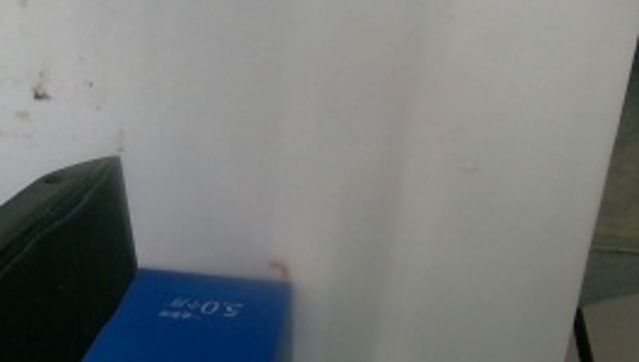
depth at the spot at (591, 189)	23.0 centimetres
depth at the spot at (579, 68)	21.3 centimetres
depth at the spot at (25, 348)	6.7 centimetres
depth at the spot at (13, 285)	6.4 centimetres
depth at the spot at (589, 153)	22.5 centimetres
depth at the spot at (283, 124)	23.2 centimetres
